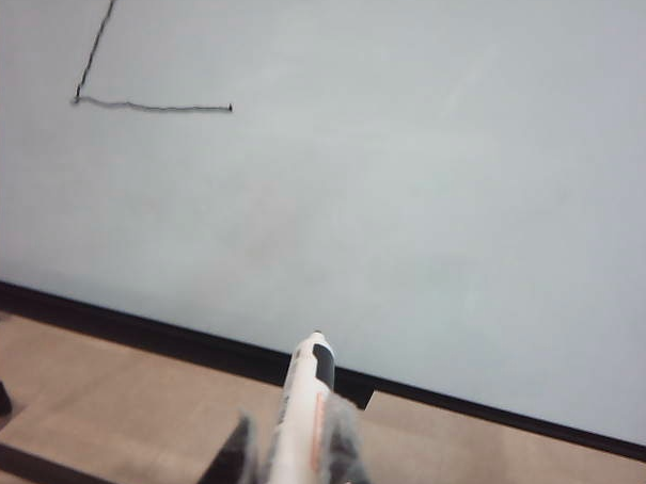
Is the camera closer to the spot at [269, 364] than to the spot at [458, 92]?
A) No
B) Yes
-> A) No
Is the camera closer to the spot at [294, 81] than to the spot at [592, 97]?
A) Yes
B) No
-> B) No
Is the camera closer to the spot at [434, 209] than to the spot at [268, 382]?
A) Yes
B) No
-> A) Yes
